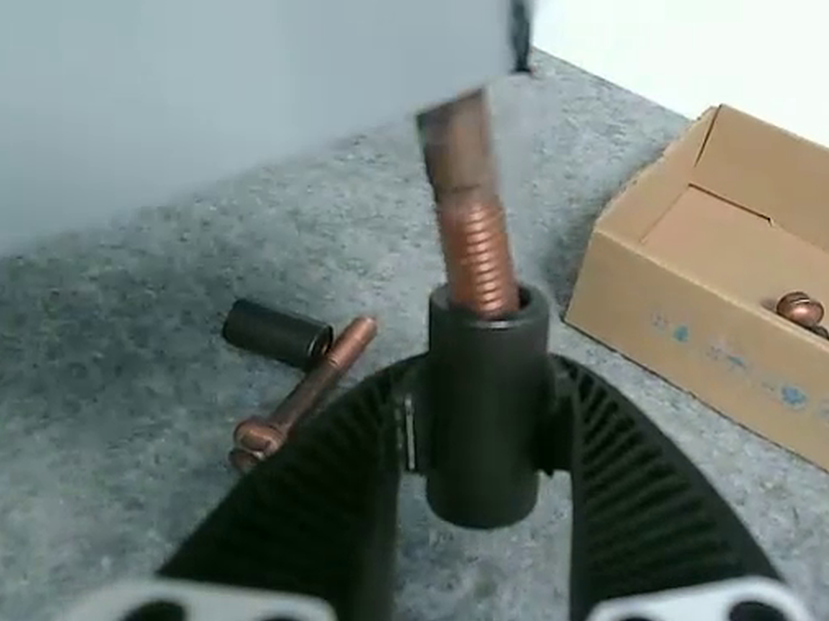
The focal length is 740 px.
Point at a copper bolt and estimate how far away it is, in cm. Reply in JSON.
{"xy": [258, 436], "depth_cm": 22.3}
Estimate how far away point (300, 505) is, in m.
0.088
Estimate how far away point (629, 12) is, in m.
0.480
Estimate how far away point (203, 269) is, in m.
0.290
